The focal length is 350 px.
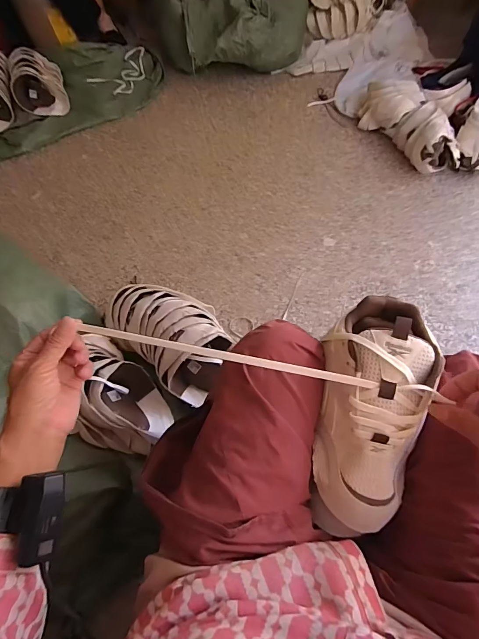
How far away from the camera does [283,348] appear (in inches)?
15.42

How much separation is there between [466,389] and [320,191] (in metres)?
0.909

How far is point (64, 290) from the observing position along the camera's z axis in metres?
0.871

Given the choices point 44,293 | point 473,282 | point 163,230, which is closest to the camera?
point 44,293

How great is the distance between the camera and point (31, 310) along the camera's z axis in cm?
73.2

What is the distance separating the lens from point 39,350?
1.171 feet

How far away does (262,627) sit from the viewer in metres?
0.262

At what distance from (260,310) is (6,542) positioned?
28.12 inches

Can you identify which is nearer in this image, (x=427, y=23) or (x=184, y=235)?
(x=184, y=235)

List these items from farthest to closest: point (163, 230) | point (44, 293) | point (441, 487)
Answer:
point (163, 230) > point (44, 293) > point (441, 487)

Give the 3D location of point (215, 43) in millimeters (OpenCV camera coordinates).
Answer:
(-91, -1049, 1324)

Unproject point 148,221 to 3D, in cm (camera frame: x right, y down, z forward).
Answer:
(-28.3, -30.5, 108.4)

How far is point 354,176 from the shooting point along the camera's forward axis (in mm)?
1110

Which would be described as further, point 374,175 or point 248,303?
point 374,175

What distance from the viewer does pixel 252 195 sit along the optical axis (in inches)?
43.79

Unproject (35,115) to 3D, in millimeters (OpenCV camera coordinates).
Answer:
(-764, -764, 1305)

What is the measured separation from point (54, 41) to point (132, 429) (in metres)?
1.627

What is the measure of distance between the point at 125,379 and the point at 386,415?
56.5cm

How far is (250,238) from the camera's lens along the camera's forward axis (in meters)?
1.034

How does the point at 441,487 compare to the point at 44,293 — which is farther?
the point at 44,293

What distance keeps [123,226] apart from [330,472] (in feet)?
3.141

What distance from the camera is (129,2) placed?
1622mm

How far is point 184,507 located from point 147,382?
0.488m
